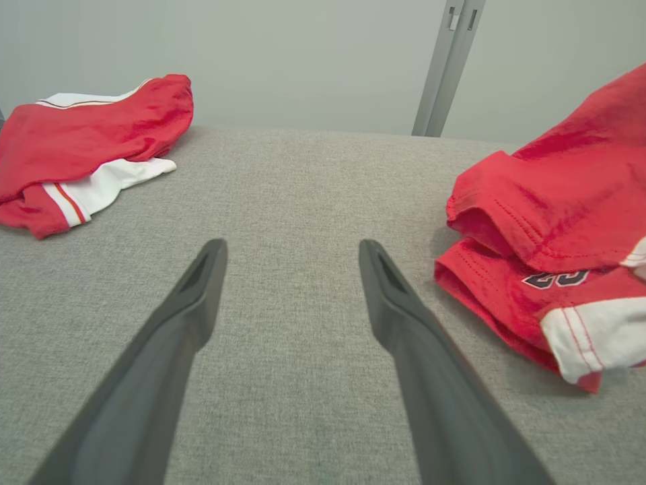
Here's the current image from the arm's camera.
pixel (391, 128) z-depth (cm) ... 69.3
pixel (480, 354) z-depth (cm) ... 19.5
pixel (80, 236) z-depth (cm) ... 21.4
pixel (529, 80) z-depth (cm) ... 66.4
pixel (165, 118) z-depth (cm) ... 32.3
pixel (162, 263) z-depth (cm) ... 20.6
